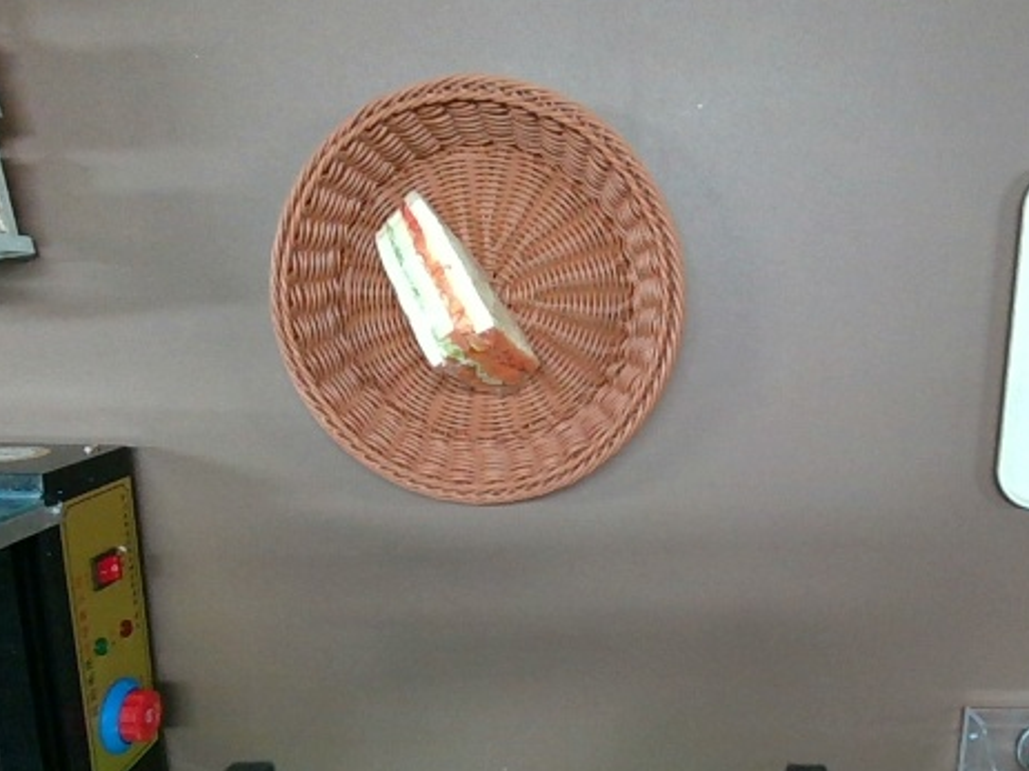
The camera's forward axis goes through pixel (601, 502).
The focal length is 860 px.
1. Estimate where the sandwich is relative to the camera in 3D, returning x, y, z in inches with axes x right, y down, z forward.
(-3.2, -4.1, 21.3)
